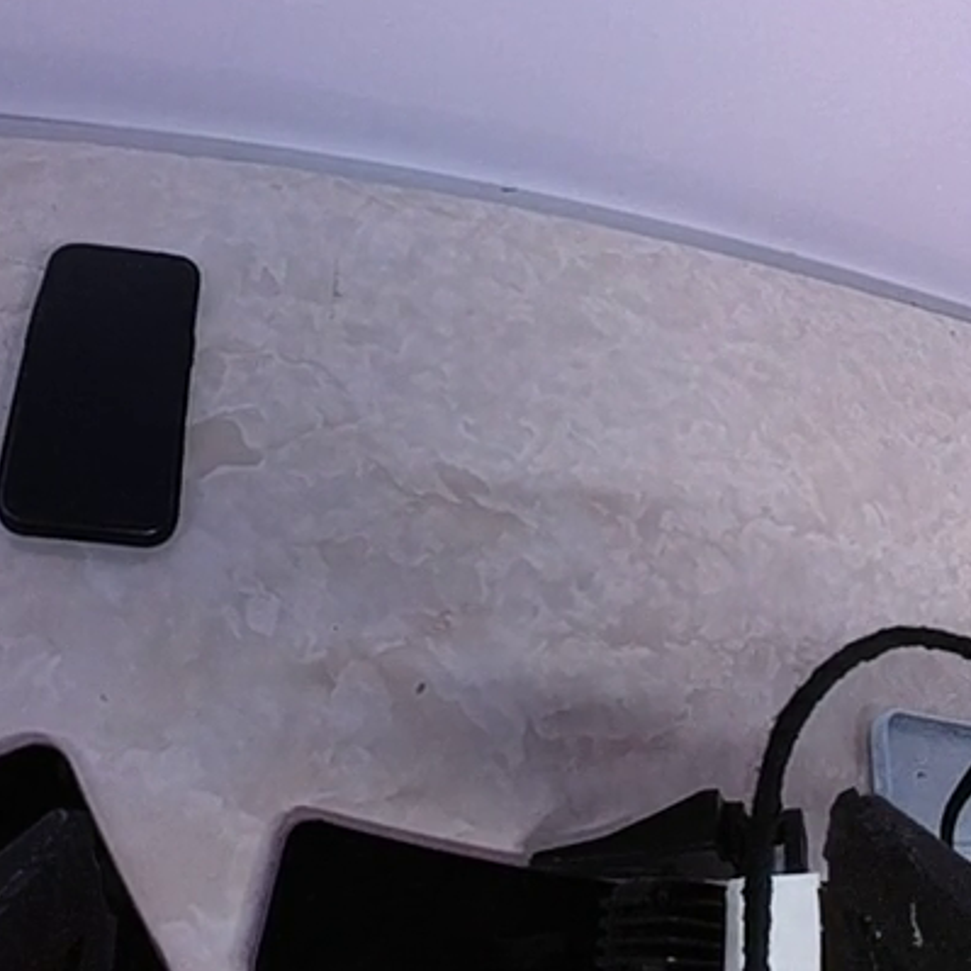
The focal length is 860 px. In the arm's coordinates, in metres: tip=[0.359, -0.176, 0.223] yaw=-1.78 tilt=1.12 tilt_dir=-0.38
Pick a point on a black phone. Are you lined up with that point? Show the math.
Black phone: pixel (91, 470)
Where the gripper would land if lowered straight down: (256, 934)
Offset right in the picture ≈ -0.084 m
Offset up in the picture ≈ 0.167 m
Picture right, in the arm's axes = (cos(yaw), sin(yaw)) = (cos(-1.78), sin(-1.78)) = (-0.208, -0.978)
Picture up, in the arm's axes = (-sin(yaw), cos(yaw)) = (0.978, -0.208)
Move = offset right × picture right + offset up × picture up = -0.084 × (-0.208, -0.978) + 0.167 × (0.978, -0.208) = (0.181, 0.047) m
Target = tip + move = (0.359, -0.176) + (0.181, 0.047) = (0.540, -0.129) m
Distance to move = √(0.181² + 0.047²) = 0.187 m
Lined up (within 0.02 m)? 0.187 ≥ 0.02, so no
